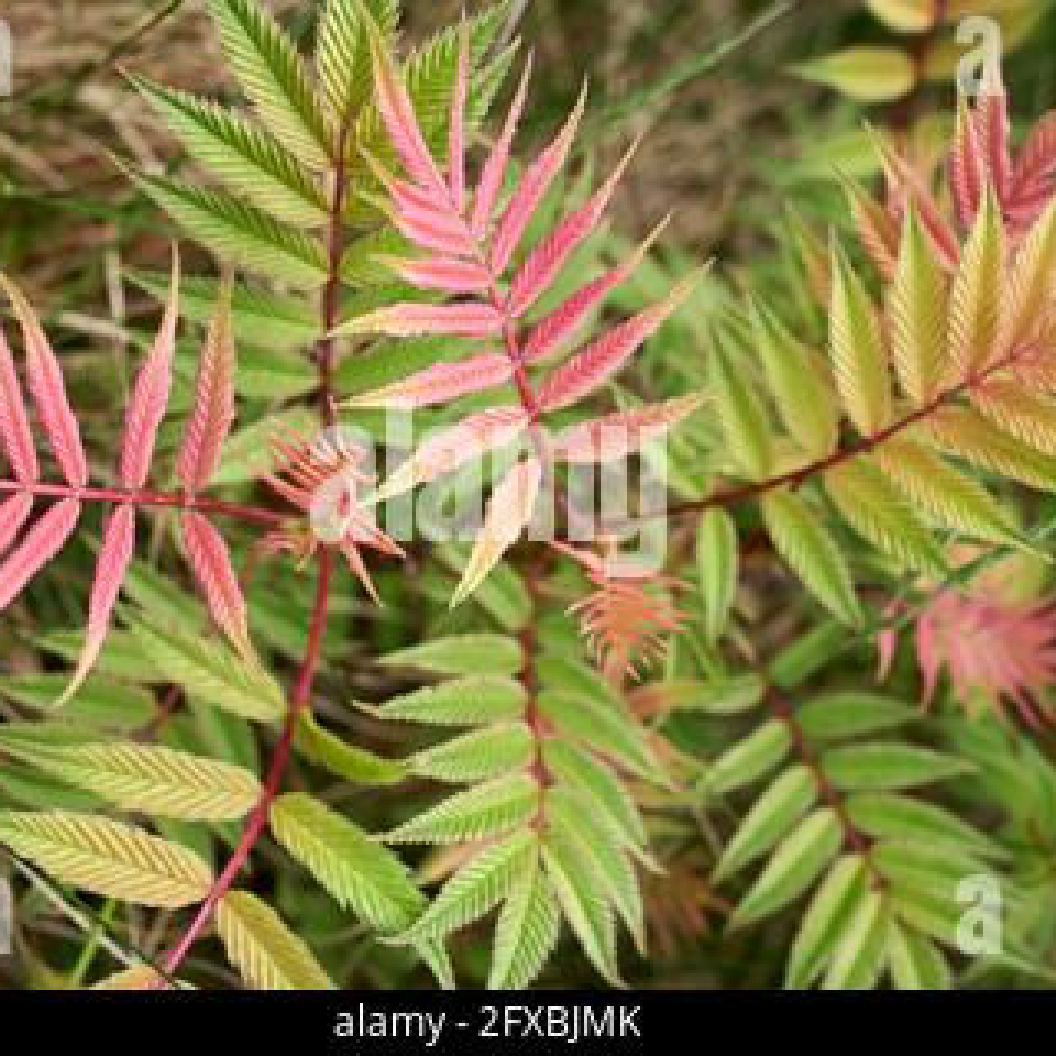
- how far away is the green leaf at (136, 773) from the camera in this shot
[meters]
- 0.593 metres
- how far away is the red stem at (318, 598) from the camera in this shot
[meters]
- 0.608 metres
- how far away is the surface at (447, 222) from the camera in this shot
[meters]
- 0.536 metres
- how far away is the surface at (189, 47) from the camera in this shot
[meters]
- 0.781 metres
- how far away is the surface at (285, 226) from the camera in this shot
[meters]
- 0.599 metres
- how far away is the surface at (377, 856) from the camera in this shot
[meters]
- 0.593 metres
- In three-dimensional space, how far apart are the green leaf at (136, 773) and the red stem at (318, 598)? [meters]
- 0.059 metres
